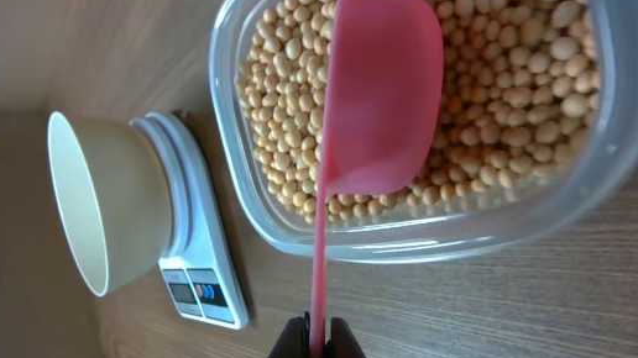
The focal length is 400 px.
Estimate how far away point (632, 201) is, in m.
0.14
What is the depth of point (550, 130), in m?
0.12
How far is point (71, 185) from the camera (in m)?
0.41
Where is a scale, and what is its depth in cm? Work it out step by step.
Position in the image: (194, 263)
Edges: (153, 113), (213, 323)
Apparent size = sqrt((213 - 153)^2 + (323 - 113)^2) = 218 px
Real size ≈ 21.3 cm
Distance from the camera = focal length * real size / apparent size = 400 * 21.3 / 218 = 39.1 cm
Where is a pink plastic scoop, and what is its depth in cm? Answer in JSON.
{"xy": [387, 43], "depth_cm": 11.2}
